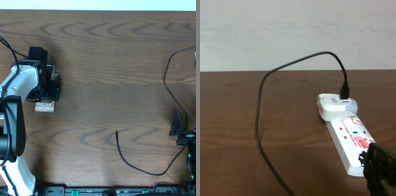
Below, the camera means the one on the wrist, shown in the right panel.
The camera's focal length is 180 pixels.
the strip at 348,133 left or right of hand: right
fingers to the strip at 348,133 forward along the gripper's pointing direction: 18 cm
